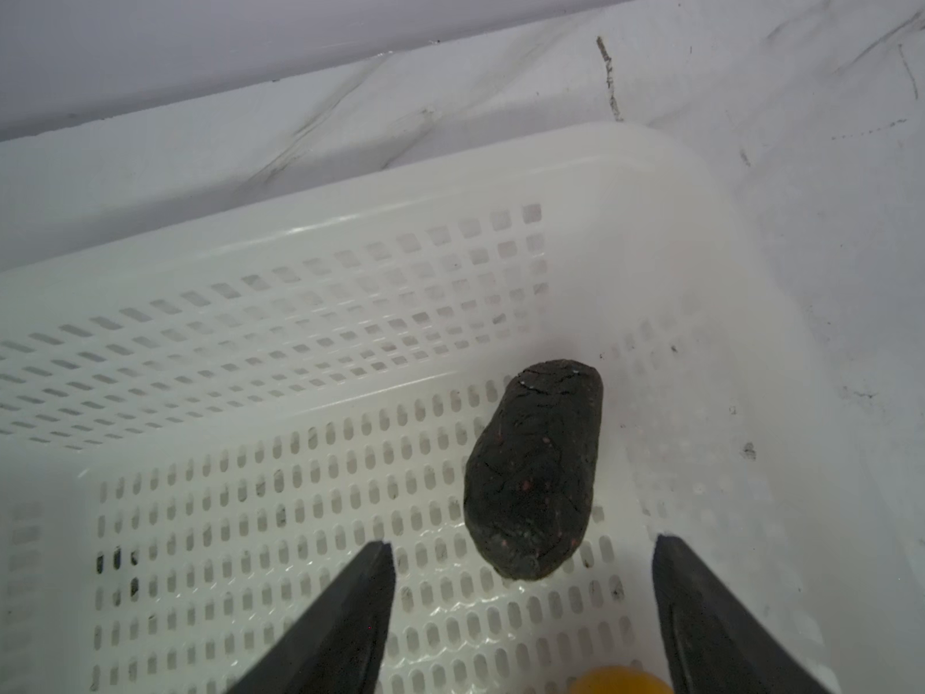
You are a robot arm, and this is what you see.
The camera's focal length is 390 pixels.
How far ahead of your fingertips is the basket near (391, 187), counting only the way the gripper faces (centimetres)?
6.4 cm

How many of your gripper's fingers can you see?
Two fingers

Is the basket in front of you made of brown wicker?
No, the basket is white plastic.

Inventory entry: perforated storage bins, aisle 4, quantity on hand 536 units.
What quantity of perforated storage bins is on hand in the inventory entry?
536 units

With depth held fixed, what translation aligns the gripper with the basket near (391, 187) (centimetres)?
3.7 cm left, 7.2 cm up

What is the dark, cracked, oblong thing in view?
A dark lump, possibly a rock or a potato

